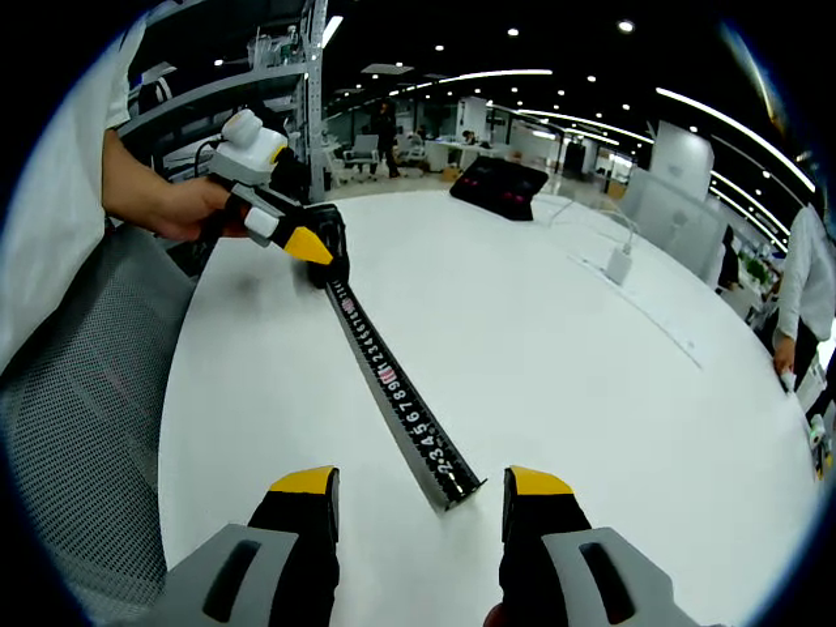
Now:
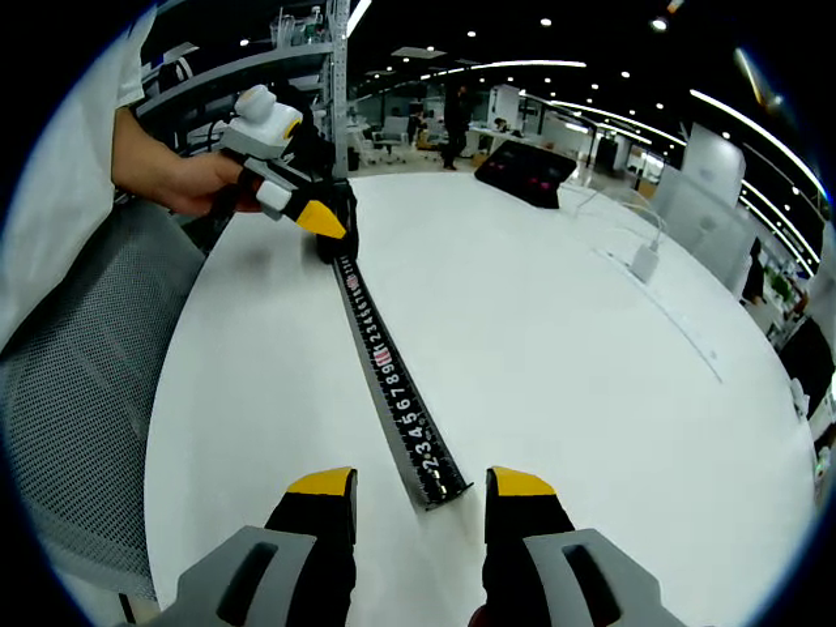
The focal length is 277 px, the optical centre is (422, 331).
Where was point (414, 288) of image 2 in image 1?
[406, 307]
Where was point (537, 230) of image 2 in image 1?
[515, 242]
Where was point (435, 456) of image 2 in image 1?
[448, 460]
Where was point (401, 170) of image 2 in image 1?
[376, 189]
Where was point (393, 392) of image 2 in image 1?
[402, 407]
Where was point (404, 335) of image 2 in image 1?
[402, 352]
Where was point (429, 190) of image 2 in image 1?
[407, 209]
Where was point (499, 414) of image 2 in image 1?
[499, 418]
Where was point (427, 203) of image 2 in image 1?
[407, 222]
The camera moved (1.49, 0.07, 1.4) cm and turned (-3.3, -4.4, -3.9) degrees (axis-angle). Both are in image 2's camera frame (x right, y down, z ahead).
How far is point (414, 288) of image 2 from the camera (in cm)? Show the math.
Match in image 1: (406, 307)
Lens distortion: small
With the camera's turn undone = (406, 307) rotated by (3.3, 4.4, 3.9) degrees = (429, 291)
Shift in x = 429 − 414 = 15 px
Pixels from centre = 429 − 422 = 7 px
Depth = (focal length × move right − pixels from centre × move ahead) ÷ shift = (277 × 1.49 − 7 × 1.4) ÷ 15 = (412.73 − 9.8) ÷ 15 = 402.93 ÷ 15 = 26.9 cm
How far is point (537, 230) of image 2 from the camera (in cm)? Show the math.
Match in image 1: (515, 242)
Lens distortion: too large to triangulate
Estimated depth ≈ 39.4 cm
